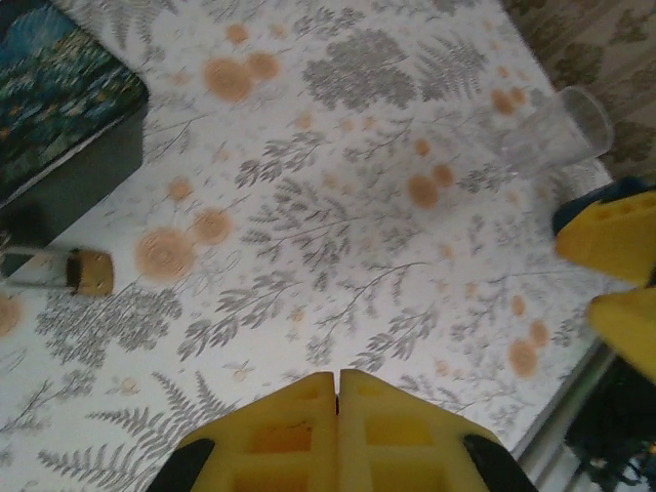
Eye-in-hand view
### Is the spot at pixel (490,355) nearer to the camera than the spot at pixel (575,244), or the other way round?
the spot at pixel (575,244)

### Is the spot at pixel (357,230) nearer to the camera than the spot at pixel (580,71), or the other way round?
the spot at pixel (357,230)

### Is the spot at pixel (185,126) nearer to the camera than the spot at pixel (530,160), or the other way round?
the spot at pixel (185,126)

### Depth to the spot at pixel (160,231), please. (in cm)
29.8 cm

